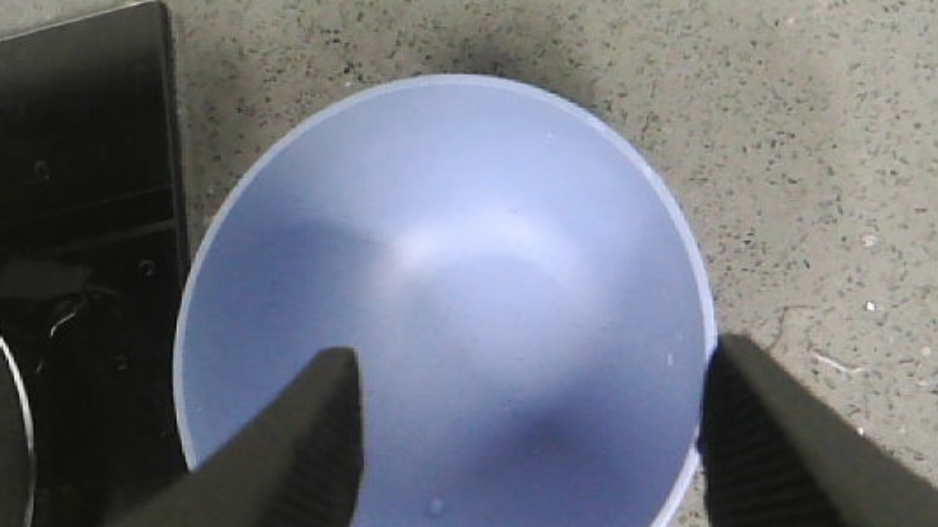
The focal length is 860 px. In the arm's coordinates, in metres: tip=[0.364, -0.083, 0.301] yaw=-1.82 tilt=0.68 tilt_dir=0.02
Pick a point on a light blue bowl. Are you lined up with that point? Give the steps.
Light blue bowl: at (454, 227)
Going straight down, the gripper lands at: (645, 413)
Gap right in the image: about -0.066 m
Gap up in the image: about 0.066 m
Image right, in the arm's axes = (cos(yaw), sin(yaw)) = (cos(-1.82), sin(-1.82)) = (-0.247, -0.969)
Image up, in the arm's axes = (-sin(yaw), cos(yaw)) = (0.969, -0.247)
Move = gap right * image right + gap up * image up = -0.066 * (-0.247, -0.969) + 0.066 * (0.969, -0.247) = (0.080, 0.048) m
Target = tip + move = (0.364, -0.083) + (0.080, 0.048) = (0.444, -0.035) m
Distance to move = sqrt(0.080^2 + 0.048^2) = 0.093 m
Lined up (within 0.02 m)? 0.093 >= 0.02, so no
